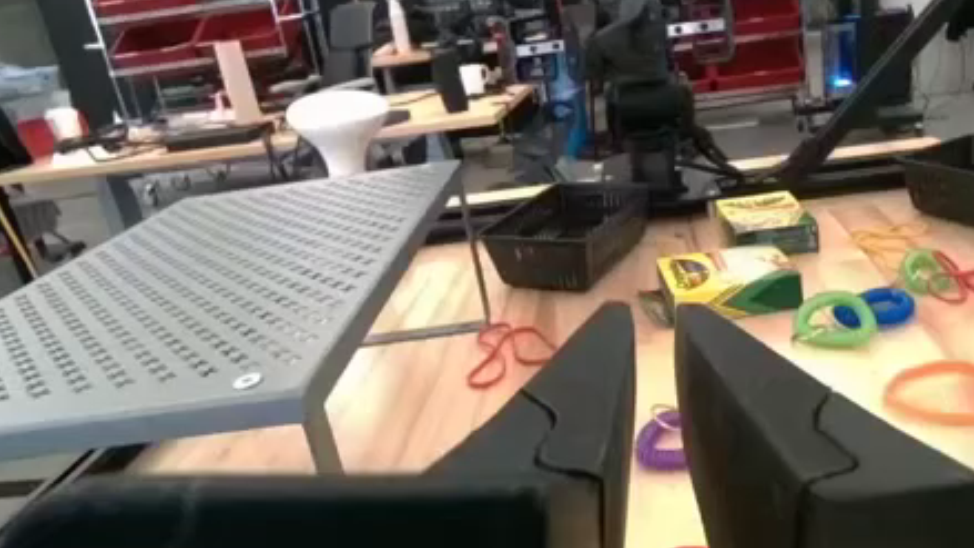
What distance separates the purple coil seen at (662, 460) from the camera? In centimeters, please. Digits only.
39.0
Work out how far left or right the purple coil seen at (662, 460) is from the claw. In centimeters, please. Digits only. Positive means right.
+2.7
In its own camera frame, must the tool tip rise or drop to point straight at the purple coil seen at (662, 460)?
down
